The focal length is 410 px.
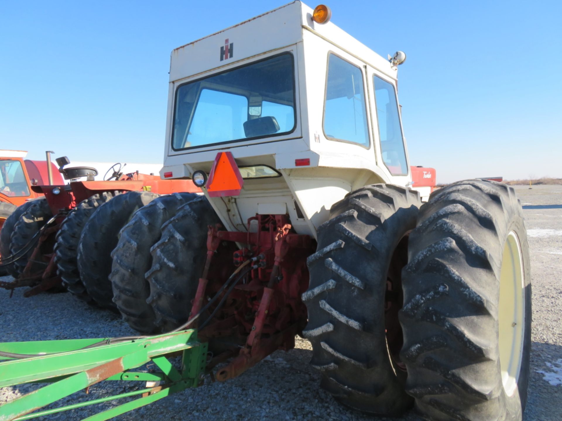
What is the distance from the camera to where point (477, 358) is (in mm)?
1835

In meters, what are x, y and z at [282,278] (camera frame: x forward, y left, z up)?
(2.85, -0.01, -0.48)

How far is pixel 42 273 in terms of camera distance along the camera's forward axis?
632 cm

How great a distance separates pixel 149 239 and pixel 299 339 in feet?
5.74

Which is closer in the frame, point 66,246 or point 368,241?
point 368,241

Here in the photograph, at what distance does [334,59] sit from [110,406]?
116 inches

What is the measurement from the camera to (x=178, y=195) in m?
3.94

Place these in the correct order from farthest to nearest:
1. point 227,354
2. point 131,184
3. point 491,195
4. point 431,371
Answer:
1. point 131,184
2. point 227,354
3. point 491,195
4. point 431,371

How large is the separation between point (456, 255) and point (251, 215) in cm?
171

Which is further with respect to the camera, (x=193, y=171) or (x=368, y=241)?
(x=193, y=171)

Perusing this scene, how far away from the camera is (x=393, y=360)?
8.46 ft

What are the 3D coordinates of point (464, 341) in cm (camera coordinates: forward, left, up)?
(181, -82, -59)

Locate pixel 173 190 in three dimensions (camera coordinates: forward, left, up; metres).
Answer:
(7.38, 1.96, 0.36)

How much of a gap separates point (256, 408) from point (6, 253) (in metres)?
6.57

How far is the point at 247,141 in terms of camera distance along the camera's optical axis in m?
2.79

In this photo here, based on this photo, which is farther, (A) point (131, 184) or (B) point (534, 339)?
(A) point (131, 184)

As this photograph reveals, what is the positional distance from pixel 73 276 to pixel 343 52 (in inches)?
184

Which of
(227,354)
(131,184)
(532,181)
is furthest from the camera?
(532,181)

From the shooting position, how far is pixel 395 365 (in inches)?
100

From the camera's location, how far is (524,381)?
2.66 meters

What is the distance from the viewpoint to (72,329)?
4.81m

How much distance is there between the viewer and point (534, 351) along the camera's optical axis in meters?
3.66

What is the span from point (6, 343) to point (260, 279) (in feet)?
5.32
